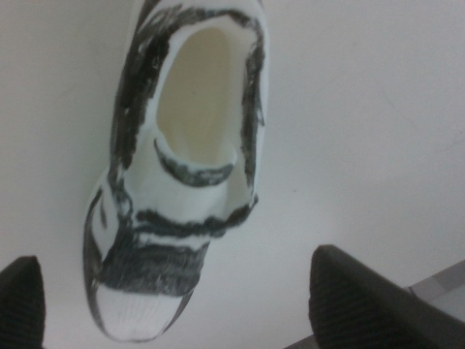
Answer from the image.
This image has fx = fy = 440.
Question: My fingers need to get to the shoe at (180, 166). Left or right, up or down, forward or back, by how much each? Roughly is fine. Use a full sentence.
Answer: Getting the fingertips onto the shoe at (180, 166) requires moving 0cm to the left, 3cm up and 0cm forward.

